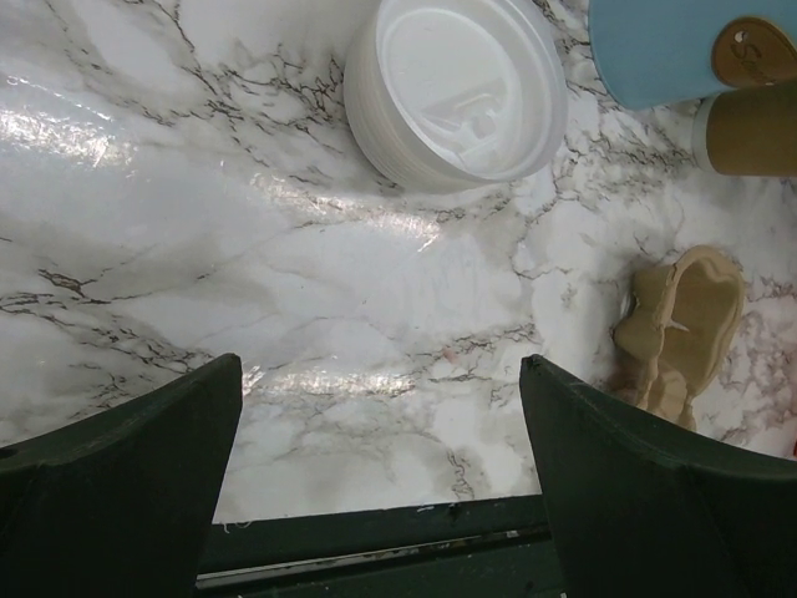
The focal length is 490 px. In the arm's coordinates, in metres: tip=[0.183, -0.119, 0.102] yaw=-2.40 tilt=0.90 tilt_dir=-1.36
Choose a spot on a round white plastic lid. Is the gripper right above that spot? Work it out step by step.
Round white plastic lid: at (471, 69)
Where the gripper would land: (280, 323)
Error right in the image ≈ 0.072 m
Error up in the image ≈ 0.111 m
Image right, in the arm's axes = (cos(yaw), sin(yaw)) = (cos(-2.40), sin(-2.40)) = (-0.737, -0.675)
Image up, in the arm's axes = (-sin(yaw), cos(yaw)) = (0.675, -0.737)
Move = error right · image right + error up · image up = 0.072 · (-0.737, -0.675) + 0.111 · (0.675, -0.737) = (0.022, -0.130) m
New position = tip + move = (0.183, -0.119) + (0.022, -0.130) = (0.205, -0.249) m
Distance to move = √(0.022² + (-0.130)²) = 0.132 m
Lined up (within 0.02 m)? 0.132 ≥ 0.02, so no
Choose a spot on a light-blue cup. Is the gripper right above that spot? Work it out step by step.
Light-blue cup: at (660, 50)
Where the gripper would land: (280, 323)
Error right in the image ≈ 0.219 m
Error up in the image ≈ 0.148 m
Image right, in the arm's axes = (cos(yaw), sin(yaw)) = (cos(-2.40), sin(-2.40)) = (-0.737, -0.675)
Image up, in the arm's axes = (-sin(yaw), cos(yaw)) = (0.675, -0.737)
Move = error right · image right + error up · image up = 0.219 · (-0.737, -0.675) + 0.148 · (0.675, -0.737) = (-0.062, -0.257) m
New position = tip + move = (0.183, -0.119) + (-0.062, -0.257) = (0.121, -0.376) m
Distance to move = √((-0.062)² + (-0.257)²) = 0.264 m
Lined up (within 0.02 m)? 0.264 ≥ 0.02, so no
